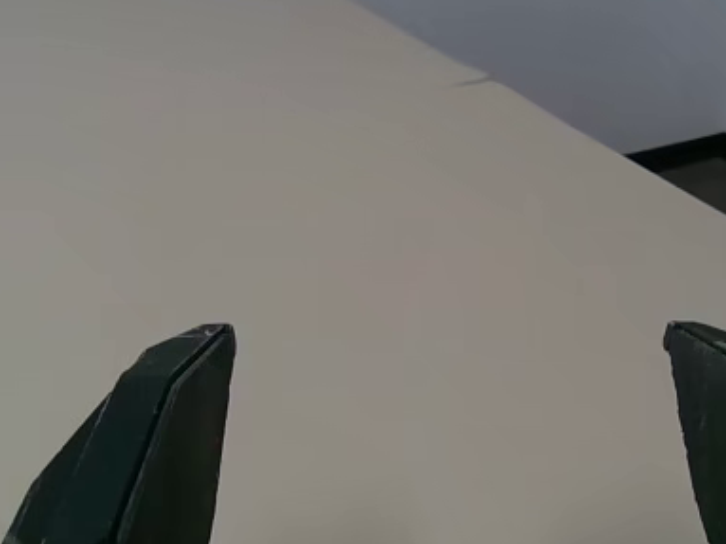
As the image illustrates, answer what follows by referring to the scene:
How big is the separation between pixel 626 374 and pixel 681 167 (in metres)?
1.814

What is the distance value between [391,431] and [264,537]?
52 millimetres

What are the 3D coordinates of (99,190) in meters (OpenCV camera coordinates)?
(-0.126, -0.039, 0.366)

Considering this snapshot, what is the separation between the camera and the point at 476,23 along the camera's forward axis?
140.6 centimetres

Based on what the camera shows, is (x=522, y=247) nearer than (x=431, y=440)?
No

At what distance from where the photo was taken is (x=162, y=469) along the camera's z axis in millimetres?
88

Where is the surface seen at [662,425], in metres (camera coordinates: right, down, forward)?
(0.093, 0.048, 0.225)

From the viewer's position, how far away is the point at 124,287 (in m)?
0.296

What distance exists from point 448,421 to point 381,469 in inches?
1.11

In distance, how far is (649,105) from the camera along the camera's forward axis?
170.7cm

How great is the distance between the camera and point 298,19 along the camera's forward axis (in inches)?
24.59

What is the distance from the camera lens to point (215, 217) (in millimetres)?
341

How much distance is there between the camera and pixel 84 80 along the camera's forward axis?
0.504 m

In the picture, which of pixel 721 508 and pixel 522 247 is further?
pixel 522 247

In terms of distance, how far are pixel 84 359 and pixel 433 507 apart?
0.132m

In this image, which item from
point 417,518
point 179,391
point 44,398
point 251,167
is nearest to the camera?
point 179,391

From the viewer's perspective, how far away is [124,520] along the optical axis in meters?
0.078

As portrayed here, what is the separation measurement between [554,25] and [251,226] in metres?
1.310

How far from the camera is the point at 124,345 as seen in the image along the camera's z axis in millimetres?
264

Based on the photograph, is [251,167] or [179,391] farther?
[251,167]

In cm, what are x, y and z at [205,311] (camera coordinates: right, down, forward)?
(-5.8, 1.5, 27.9)

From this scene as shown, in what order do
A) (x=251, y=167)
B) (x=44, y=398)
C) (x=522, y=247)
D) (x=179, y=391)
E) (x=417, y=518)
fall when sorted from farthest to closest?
(x=251, y=167) → (x=522, y=247) → (x=44, y=398) → (x=417, y=518) → (x=179, y=391)

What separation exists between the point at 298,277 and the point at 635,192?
0.174m
